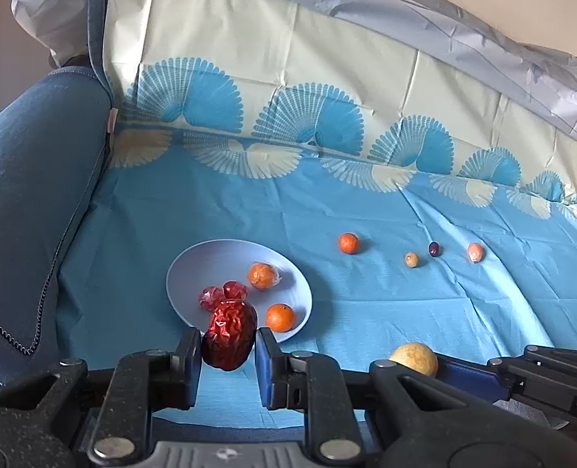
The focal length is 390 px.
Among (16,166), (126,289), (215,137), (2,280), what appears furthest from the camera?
(215,137)

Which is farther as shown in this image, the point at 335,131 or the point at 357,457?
the point at 335,131

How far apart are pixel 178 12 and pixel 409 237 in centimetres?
65.9

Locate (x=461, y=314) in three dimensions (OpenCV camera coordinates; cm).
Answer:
(29.7, 13.3, 59.8)

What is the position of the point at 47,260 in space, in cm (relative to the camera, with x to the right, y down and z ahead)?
(-29.1, 3.1, 40.0)

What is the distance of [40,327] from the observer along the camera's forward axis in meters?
0.337

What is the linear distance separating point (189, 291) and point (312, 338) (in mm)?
174

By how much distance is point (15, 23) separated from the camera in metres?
0.721

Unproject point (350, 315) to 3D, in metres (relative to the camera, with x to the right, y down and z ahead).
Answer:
(0.092, 0.117, 0.548)

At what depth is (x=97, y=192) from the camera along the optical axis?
0.626 metres

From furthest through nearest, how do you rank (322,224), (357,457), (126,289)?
(322,224) → (126,289) → (357,457)

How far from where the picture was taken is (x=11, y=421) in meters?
0.053

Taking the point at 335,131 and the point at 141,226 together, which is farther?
the point at 335,131

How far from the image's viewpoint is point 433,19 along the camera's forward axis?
2.607 ft

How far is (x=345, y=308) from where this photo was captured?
1.822ft

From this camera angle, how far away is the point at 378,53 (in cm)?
81.8

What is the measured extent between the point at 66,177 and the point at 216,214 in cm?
26.4

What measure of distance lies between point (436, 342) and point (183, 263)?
39.4 cm

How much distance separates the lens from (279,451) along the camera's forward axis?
6.0 centimetres

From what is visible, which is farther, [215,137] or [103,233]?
[215,137]

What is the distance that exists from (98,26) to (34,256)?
559mm

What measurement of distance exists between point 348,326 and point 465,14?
0.919 metres

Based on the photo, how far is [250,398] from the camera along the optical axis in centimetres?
40.4
